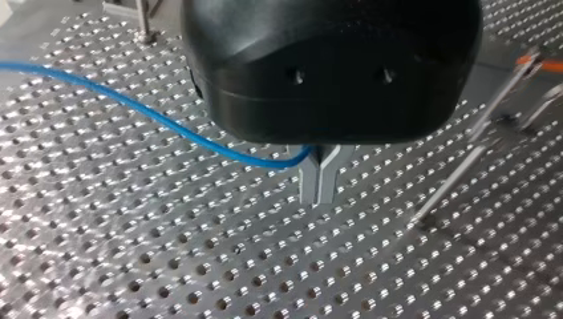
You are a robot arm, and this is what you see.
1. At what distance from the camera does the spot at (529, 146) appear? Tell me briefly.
401 mm or so.
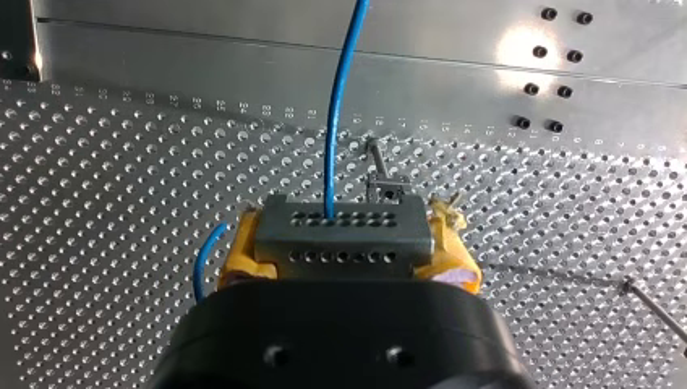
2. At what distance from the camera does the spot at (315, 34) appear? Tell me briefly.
404 mm or so.
